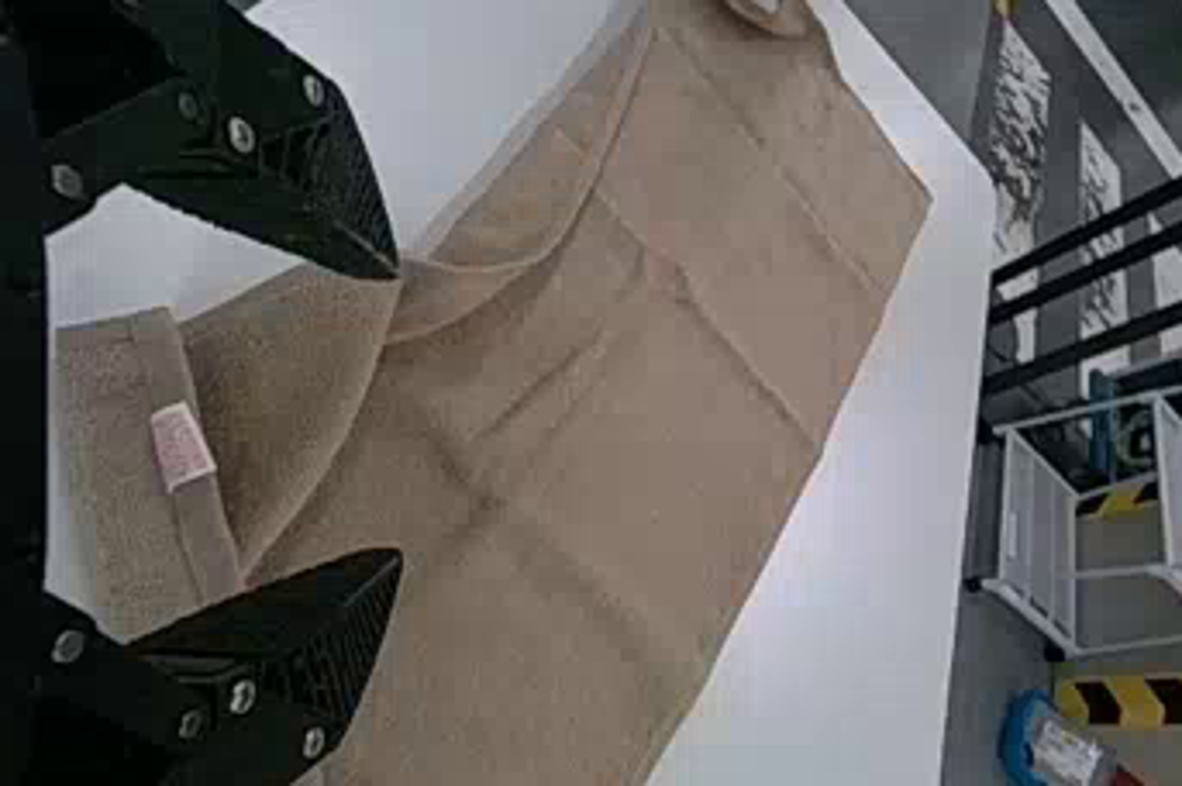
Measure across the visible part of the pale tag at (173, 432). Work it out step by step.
Physical size ≈ 3.2 cm
Edges: (164, 406), (192, 481)
Apparent size = √((192 - 164)² + (481 - 406)²) = 80 px
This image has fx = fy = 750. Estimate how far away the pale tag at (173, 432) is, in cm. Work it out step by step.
Distance = focal length · physical size / apparent size = 750 · 3.2 / 80 = 30.0 cm
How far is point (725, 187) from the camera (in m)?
0.568
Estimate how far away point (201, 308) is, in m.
0.318
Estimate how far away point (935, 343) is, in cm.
69.0
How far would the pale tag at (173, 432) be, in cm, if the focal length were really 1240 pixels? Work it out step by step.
Distance = focal length · physical size / apparent size = 1240 · 3.2 / 80 = 49.6 cm
